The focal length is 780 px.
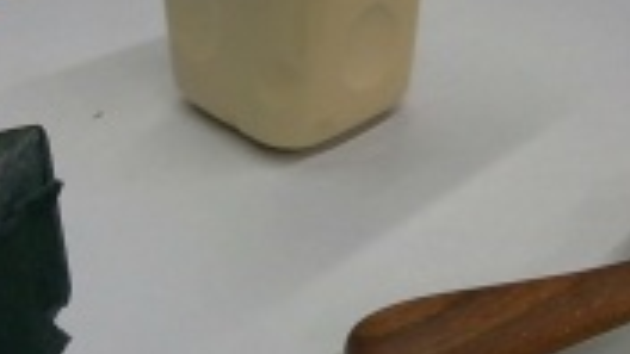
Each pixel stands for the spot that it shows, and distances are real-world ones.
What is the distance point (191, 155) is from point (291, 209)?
0.05 metres

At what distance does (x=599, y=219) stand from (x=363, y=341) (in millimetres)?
125

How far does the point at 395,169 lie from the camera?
306 millimetres

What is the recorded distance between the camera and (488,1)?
1.480ft

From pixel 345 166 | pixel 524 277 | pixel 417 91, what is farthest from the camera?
pixel 417 91

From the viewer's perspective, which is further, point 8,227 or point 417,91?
point 417,91

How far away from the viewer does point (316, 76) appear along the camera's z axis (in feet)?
0.94

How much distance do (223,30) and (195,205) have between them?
66 millimetres

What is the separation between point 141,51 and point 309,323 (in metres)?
0.20

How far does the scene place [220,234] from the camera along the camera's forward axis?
0.27m

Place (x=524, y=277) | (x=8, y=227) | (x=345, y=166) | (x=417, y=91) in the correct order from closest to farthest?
1. (x=8, y=227)
2. (x=524, y=277)
3. (x=345, y=166)
4. (x=417, y=91)

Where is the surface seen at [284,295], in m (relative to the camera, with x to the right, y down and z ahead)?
(-0.009, 0.037, 0.246)

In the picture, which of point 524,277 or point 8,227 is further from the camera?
point 524,277

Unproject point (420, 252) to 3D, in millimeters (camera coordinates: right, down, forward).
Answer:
(37, 26, 265)

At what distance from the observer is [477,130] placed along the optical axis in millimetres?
331

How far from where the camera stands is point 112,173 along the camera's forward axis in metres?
0.30

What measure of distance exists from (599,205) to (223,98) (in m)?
0.15

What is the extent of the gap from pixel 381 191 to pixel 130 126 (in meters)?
0.11

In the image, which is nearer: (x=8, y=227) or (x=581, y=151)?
(x=8, y=227)

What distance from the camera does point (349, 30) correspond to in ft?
0.93

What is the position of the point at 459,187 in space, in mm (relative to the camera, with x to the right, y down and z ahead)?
(56, 4, 296)

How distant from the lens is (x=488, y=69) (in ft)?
1.25

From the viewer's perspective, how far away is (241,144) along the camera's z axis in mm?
317
